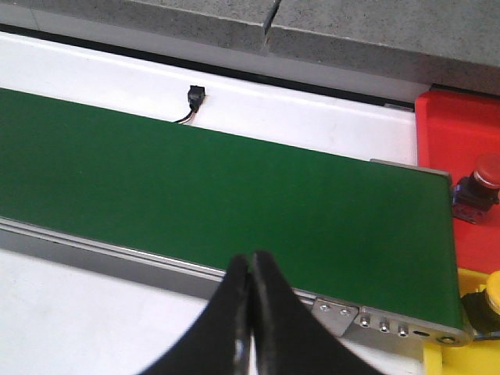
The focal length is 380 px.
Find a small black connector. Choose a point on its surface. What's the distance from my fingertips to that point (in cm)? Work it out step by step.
Where the fingertips would meet: pixel (254, 283), depth ≈ 11.7 cm
Small black connector: pixel (197, 91), depth ≈ 50.3 cm
Ahead = object depth − fingertip depth = 50.3 − 11.7 = 38.6 cm
Right of the fingertips ≈ -7.3 cm
Down from the fingertips ≈ -14.7 cm
Distance = √(ahead² + right² + down²) = √(38.6² + (-7.3)² + (-14.7)²) = 41.9 cm
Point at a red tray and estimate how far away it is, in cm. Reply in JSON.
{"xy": [457, 124], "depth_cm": 49.1}
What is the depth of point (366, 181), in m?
0.353
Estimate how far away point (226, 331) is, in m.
0.074
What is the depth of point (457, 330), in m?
0.275
